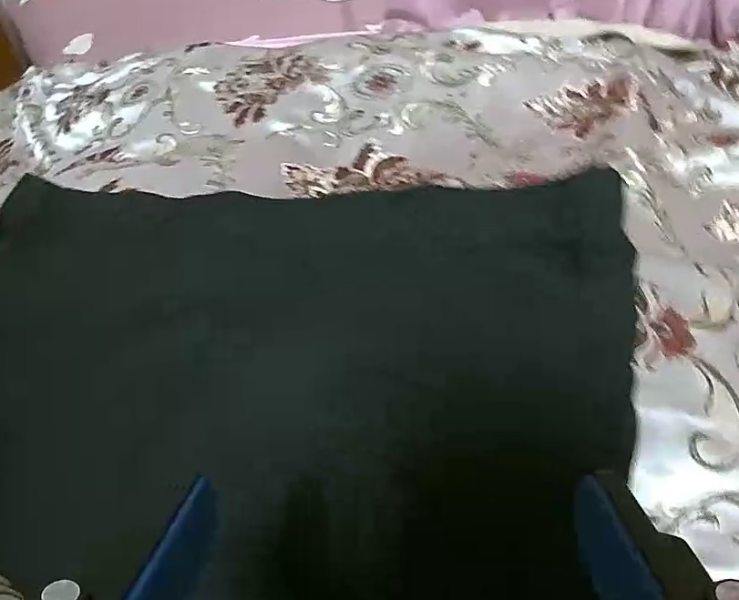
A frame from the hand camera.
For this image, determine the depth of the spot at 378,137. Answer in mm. 623 mm.
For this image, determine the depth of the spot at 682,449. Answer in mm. 249 mm.
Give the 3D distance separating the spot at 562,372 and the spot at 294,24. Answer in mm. 1034 mm.
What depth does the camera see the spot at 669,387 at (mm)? 270 mm.
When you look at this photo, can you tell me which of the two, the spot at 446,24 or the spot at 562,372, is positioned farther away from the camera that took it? The spot at 446,24.
